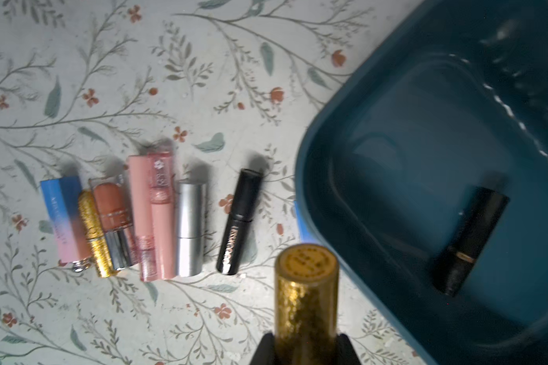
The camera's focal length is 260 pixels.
Prompt: Suppose the blue-to-pink lipstick tube gets flicked horizontally so it crosses the whole picture before leaving. Does it go right or left?
Response: Right.

Prompt: Should the camera pan left to bring the blue-to-pink lipstick tube to the centre of the shot?
Response: Yes.

Prompt: Suppose the gripper picks items starting from the bottom of the frame and working up. Which of the gold lipstick at (x=306, y=270) or the blue-to-pink lipstick tube does it pick first?
Response: The gold lipstick.

